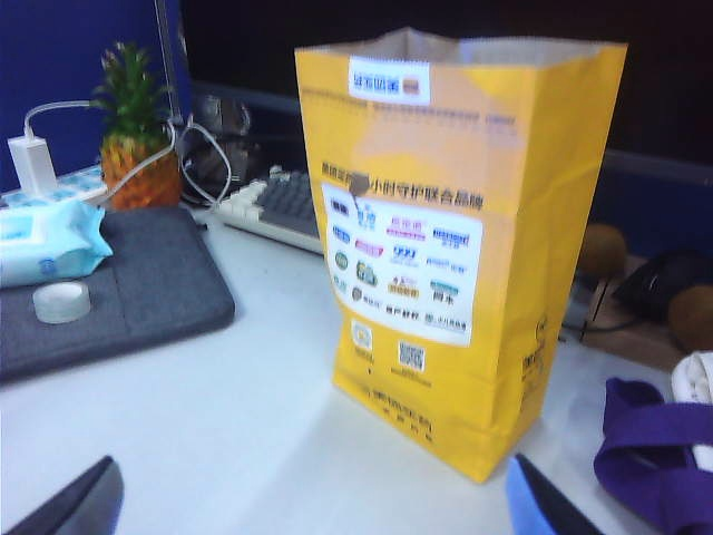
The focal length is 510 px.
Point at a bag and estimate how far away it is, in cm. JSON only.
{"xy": [453, 151], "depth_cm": 26.0}
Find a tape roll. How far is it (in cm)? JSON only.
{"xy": [60, 301], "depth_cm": 47.4}
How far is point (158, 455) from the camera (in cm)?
37.7
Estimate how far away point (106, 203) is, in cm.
73.3
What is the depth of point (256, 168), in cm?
77.1
